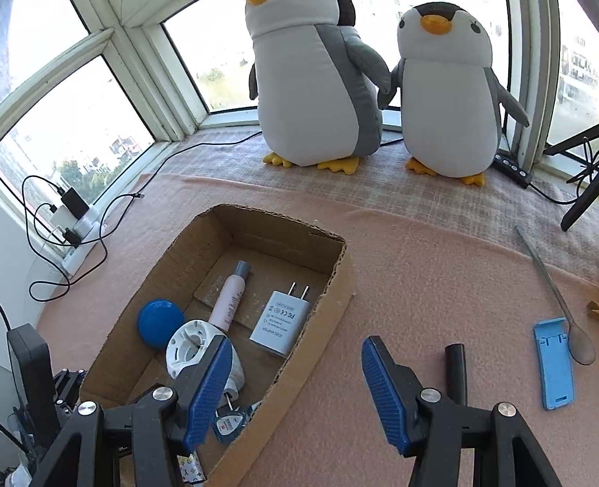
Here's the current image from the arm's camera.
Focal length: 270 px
**Question:** Tell me the distance from the camera to the spot at pixel <277, 351>.
**Answer:** It's 19.5 centimeters away.

**Question:** Distance from camera: which is greater, the spot at pixel <124, 461> or the spot at pixel <186, 430>?
**Answer:** I think the spot at pixel <124, 461>.

**Question:** What's the camera depth reading for the spot at pixel <126, 217>?
**Answer:** About 47.3 centimeters.

**Question:** What is the depth value of the spot at pixel <466, 149>?
**Answer:** 25.3 centimeters from the camera.

**Question:** I want to know how far the spot at pixel <398, 285> is from the camera.
**Answer:** The camera is 23.5 centimeters from the spot at pixel <398, 285>.

